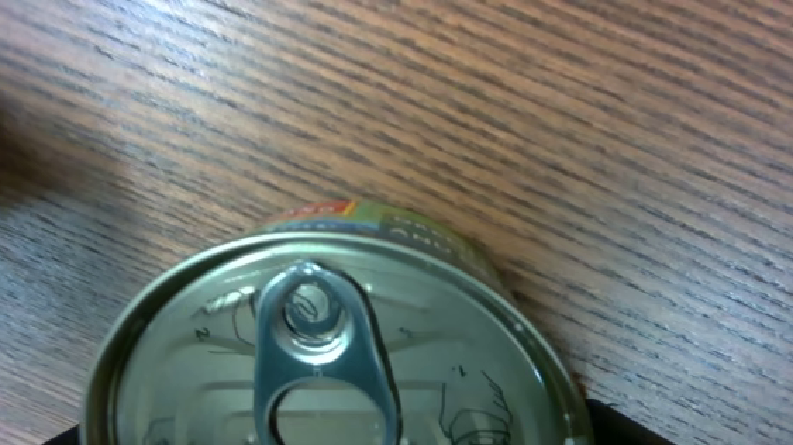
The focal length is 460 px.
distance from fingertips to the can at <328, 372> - 0.026 metres.
